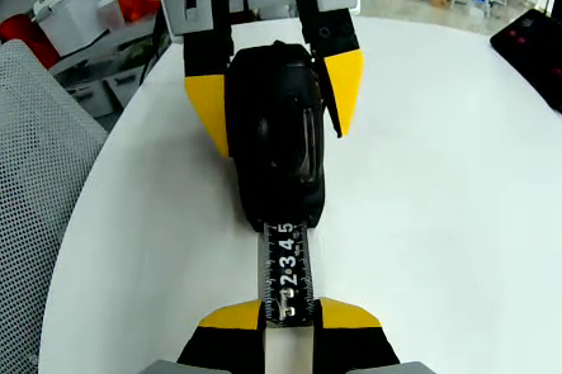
The width of the numbered blade is 0.02 m.
